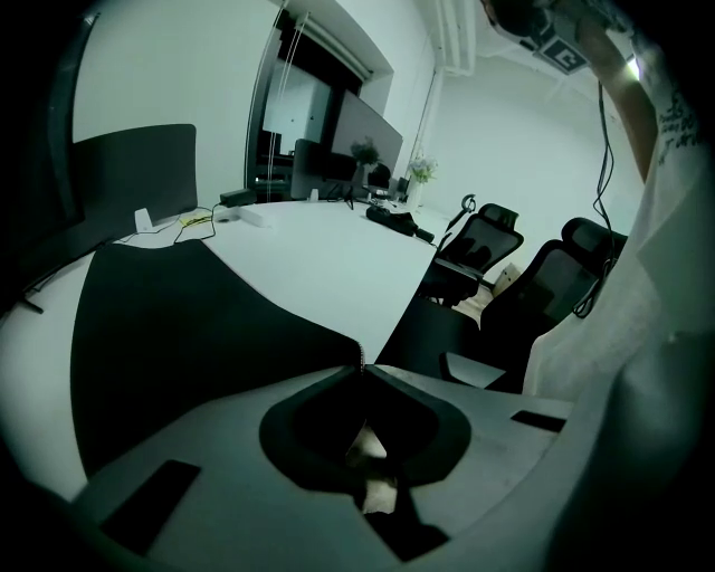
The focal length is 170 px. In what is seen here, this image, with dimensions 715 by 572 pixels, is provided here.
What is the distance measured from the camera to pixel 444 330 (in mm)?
690

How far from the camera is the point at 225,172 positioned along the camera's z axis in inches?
20.39

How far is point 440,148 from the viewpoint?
6.079 feet

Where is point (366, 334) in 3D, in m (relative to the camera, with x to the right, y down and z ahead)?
(0.013, 0.060, 0.196)

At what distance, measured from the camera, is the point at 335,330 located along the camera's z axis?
0.626ft

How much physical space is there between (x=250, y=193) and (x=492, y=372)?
788mm

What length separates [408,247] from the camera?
0.486 m

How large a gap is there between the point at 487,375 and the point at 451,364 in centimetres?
10.1

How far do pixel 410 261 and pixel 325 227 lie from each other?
0.836ft

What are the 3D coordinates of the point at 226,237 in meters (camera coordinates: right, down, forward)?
(-0.280, -0.102, 0.304)

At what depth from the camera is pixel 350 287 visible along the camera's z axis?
0.856 feet

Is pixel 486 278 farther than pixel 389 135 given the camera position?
Yes

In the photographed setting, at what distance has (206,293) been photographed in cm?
17.3

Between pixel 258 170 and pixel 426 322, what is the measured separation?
3.641 feet

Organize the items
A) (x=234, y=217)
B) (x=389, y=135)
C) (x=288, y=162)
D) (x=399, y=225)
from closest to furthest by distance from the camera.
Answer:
(x=234, y=217), (x=399, y=225), (x=389, y=135), (x=288, y=162)

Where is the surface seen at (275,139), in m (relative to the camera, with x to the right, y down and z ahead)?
(-0.436, -0.786, 0.688)

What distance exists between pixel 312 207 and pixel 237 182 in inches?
14.79

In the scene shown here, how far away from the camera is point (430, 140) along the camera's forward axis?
6.075ft

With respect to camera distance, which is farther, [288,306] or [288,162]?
[288,162]

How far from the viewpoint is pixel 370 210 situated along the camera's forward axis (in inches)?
25.13

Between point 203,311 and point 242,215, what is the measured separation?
34.4 cm

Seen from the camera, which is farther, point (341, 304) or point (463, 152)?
point (463, 152)

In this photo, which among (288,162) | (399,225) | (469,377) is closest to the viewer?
(469,377)
